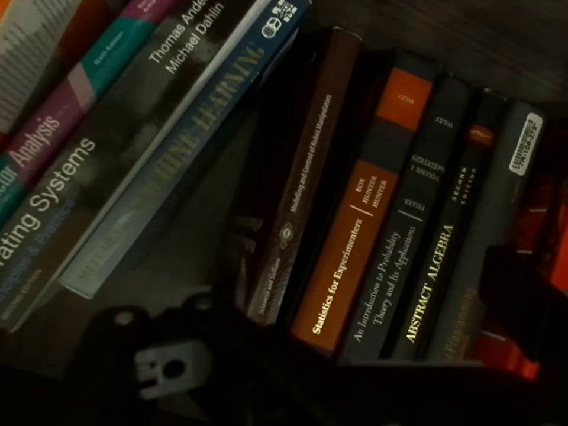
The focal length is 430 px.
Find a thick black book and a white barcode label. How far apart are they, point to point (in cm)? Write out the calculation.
Thick black book: at (398, 243), depth ≈ 29.0 cm
White barcode label: at (524, 149), depth ≈ 29.9 cm
Gap across the image ≈ 10.9 cm
Depth gap = 29.9 - 29.0 = 0.9 cm
Straight-line distance = √(gap across the image² + depth gap²) = √(10.9² + 0.9²) = 10.9 cm
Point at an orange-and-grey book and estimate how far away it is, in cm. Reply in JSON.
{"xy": [19, 40], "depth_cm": 21.3}
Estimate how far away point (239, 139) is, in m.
0.419
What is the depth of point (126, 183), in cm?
24.0
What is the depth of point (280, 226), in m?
0.283
